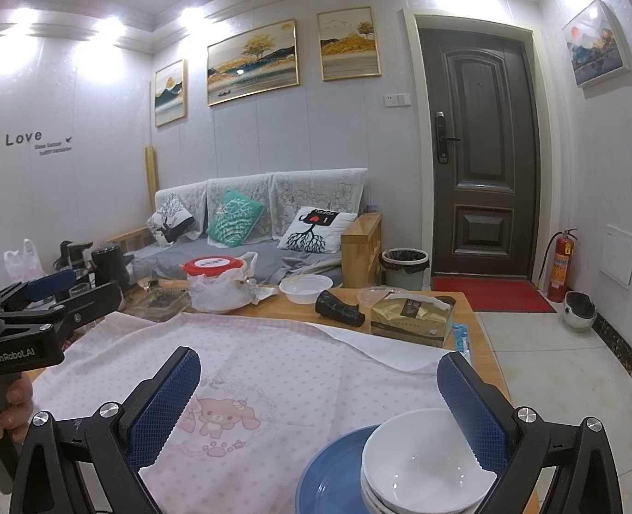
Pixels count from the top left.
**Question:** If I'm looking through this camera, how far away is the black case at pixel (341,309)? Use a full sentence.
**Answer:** The distance between the lens and the black case at pixel (341,309) is 0.566 m.

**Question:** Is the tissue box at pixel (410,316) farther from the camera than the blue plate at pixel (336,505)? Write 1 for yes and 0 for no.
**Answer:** 1

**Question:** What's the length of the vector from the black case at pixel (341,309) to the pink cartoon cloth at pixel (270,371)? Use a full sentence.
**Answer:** The straight-line distance between the black case at pixel (341,309) and the pink cartoon cloth at pixel (270,371) is 0.208 m.

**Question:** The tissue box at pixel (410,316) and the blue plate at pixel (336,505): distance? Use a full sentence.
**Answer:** The distance separating the tissue box at pixel (410,316) and the blue plate at pixel (336,505) is roughly 0.338 m.

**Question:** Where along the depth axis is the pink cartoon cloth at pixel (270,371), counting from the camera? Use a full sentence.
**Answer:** The pink cartoon cloth at pixel (270,371) is at a depth of 0.415 m.

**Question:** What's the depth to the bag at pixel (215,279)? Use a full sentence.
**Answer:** The photo places the bag at pixel (215,279) at a depth of 0.610 m.

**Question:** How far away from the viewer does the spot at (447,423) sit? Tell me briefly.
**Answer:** The depth of the spot at (447,423) is 0.184 m.

